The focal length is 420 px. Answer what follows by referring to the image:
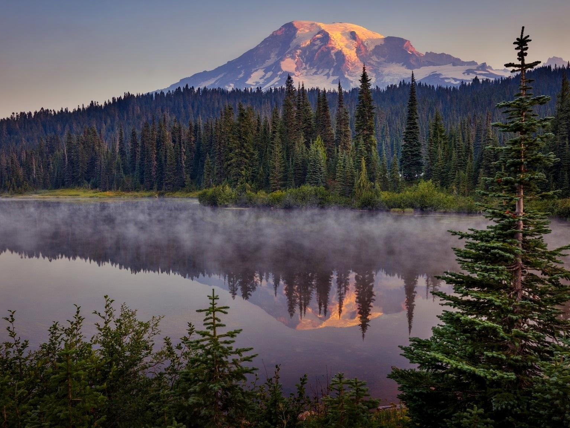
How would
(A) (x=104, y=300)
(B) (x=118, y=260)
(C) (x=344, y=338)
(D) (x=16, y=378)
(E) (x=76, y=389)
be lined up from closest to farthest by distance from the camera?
(E) (x=76, y=389), (D) (x=16, y=378), (C) (x=344, y=338), (A) (x=104, y=300), (B) (x=118, y=260)

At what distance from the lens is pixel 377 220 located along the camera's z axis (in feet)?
204

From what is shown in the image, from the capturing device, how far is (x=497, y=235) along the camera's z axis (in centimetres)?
797

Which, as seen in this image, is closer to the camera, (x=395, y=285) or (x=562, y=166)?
(x=395, y=285)

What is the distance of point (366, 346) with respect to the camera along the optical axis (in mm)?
17541

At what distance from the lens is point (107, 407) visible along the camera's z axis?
8171mm

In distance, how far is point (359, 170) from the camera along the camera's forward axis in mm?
78043

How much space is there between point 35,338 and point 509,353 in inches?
738

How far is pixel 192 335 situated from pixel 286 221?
45563 millimetres

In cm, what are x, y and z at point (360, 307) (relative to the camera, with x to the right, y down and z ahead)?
(426, 524, 2345)

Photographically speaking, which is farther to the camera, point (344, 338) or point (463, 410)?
point (344, 338)

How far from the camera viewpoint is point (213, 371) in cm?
730

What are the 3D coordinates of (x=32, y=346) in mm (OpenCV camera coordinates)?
(-10274, 5407, 17161)

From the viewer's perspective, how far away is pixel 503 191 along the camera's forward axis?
8269 millimetres

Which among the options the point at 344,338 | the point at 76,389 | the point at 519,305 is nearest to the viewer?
the point at 76,389

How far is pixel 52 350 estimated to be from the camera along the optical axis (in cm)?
1070

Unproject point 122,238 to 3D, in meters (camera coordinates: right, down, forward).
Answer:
(-18.76, 2.87, 48.61)

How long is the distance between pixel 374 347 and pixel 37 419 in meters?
13.7

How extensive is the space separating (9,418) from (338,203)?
73.5 meters

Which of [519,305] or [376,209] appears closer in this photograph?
[519,305]

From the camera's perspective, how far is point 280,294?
1030 inches

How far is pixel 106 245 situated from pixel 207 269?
17.0m

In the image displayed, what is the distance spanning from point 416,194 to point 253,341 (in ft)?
197
